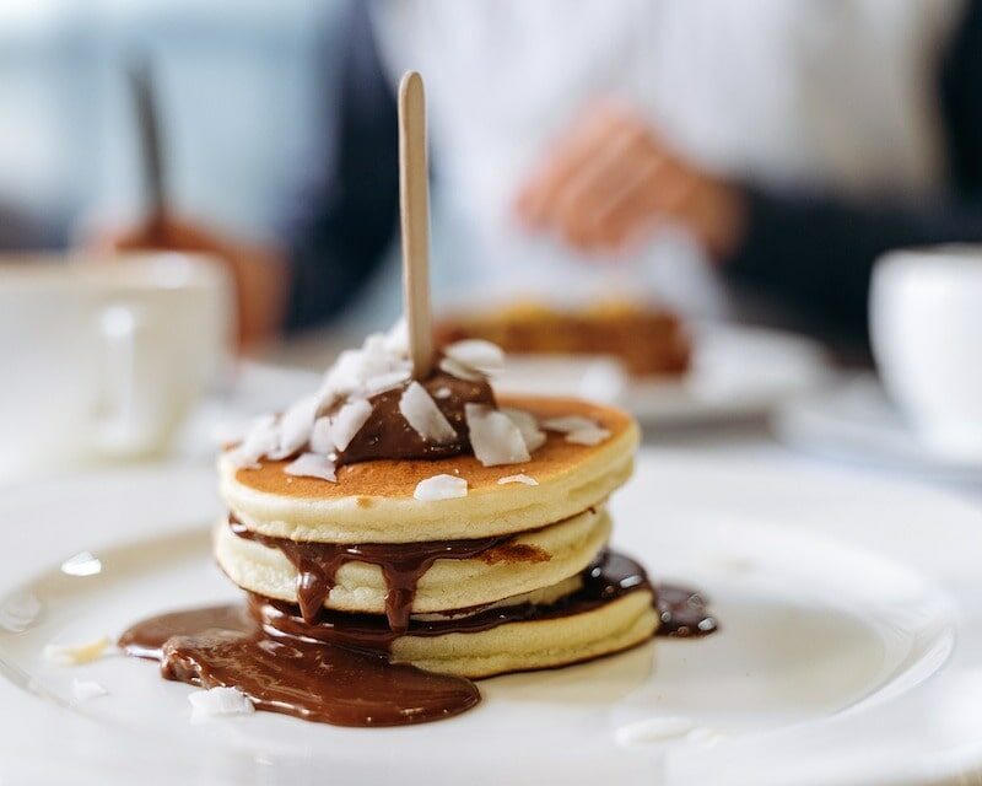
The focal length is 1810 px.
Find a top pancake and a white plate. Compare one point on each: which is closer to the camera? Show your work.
Top pancake: pixel (452, 518), depth: about 41.6 cm
White plate: pixel (699, 392), depth: about 71.8 cm
Comparison: 41.6 < 71.8
Closer to the camera: top pancake
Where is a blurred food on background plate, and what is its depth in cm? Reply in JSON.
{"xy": [582, 332], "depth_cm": 79.5}
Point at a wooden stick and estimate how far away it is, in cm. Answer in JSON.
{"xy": [414, 221], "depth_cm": 45.9}
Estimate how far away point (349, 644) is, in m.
0.427
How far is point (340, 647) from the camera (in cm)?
42.8
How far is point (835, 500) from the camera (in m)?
0.537
